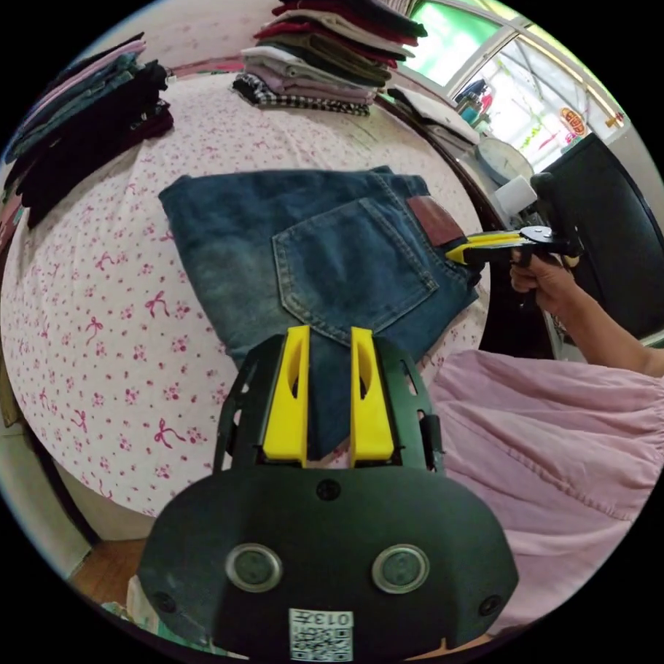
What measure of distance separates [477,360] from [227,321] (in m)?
0.31

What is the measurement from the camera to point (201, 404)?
172mm

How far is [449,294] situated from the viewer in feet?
0.87

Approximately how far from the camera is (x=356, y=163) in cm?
33.0

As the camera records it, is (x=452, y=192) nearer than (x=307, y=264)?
No

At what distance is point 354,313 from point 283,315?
0.246 ft

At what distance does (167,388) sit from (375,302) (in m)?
0.24

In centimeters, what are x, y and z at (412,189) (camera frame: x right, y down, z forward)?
(13.6, -23.8, 28.2)

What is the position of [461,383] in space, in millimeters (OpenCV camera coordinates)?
(172, 68, 235)

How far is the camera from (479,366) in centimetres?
23.7

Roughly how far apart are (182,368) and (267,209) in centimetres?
19.9

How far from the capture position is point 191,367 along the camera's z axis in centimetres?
17.6

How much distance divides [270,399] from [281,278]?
0.499 feet

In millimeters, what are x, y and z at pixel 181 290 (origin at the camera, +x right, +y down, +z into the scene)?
(-164, -46, 186)

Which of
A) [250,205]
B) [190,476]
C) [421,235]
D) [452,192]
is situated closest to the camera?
[190,476]

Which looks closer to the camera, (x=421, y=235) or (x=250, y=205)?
(x=250, y=205)

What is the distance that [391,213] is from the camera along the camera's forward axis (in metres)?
0.26

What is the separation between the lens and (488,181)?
0.57 m

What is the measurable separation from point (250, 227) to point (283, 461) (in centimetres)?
22.5

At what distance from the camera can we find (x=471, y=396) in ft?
0.70

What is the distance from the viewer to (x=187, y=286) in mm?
189

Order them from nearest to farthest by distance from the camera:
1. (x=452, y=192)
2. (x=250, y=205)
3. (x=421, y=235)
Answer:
(x=250, y=205), (x=421, y=235), (x=452, y=192)

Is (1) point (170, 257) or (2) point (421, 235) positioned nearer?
(1) point (170, 257)
